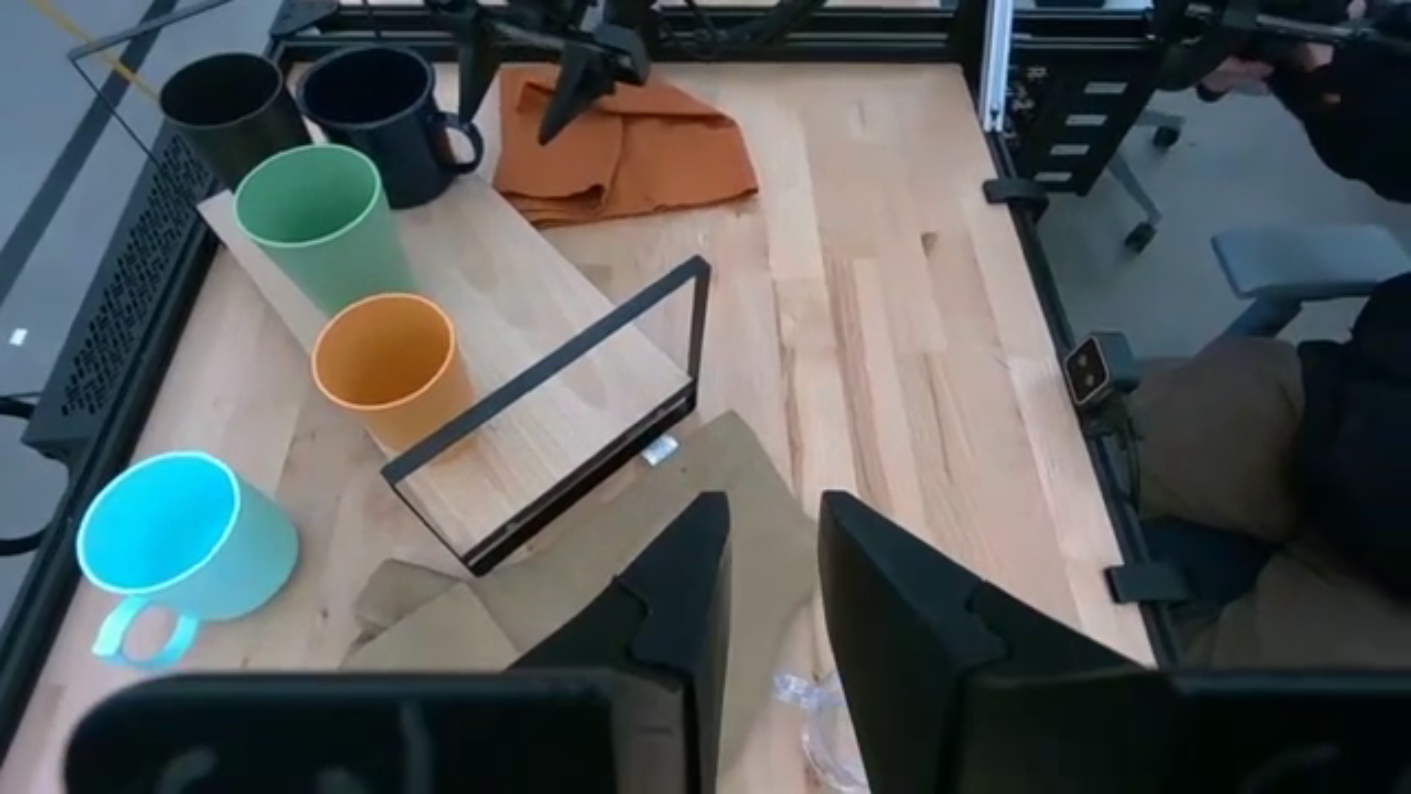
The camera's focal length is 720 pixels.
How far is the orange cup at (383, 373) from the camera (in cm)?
41.4
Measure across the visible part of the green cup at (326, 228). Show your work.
Physical span ≈ 7.3 cm
Edge pixels: (264, 249), (388, 209)
Apparent span = √((388 − 264)² + (249 − 209)²) = 130 px
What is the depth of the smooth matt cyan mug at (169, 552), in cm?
42.8
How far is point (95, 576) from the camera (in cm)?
37.8
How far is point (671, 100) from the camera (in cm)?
74.6
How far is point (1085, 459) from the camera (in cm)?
56.2
